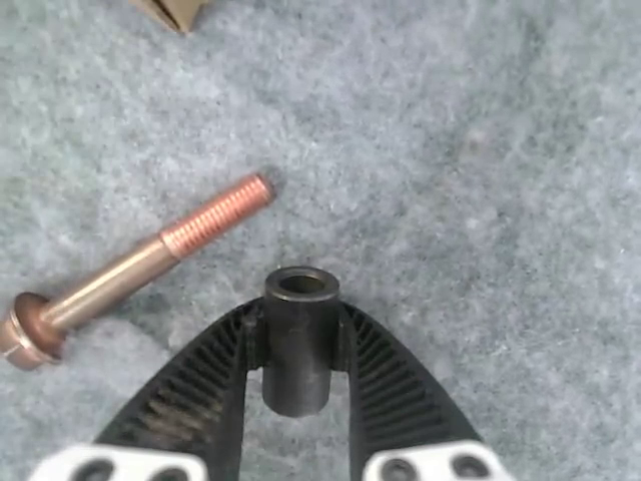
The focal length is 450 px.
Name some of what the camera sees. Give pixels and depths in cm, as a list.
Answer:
- held sleeve (298, 372): 11.1 cm

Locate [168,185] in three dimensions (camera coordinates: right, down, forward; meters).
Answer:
(-0.043, -0.015, 0.121)

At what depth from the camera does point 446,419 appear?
8.5cm

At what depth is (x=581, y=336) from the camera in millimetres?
140

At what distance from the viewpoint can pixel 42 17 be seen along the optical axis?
11.3 cm

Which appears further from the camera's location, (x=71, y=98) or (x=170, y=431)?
(x=71, y=98)

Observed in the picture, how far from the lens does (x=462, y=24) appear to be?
0.123m

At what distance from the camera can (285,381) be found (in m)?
0.113

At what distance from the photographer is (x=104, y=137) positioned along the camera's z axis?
11.8 cm

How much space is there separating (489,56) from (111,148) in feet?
0.343

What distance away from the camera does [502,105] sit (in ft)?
0.416

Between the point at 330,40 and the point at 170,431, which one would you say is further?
the point at 330,40

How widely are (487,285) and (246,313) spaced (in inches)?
2.76

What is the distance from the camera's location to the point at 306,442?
0.442 ft

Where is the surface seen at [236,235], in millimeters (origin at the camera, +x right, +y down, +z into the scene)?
(-26, -1, 125)

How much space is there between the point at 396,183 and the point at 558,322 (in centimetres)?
6.6

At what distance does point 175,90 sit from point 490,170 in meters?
0.089
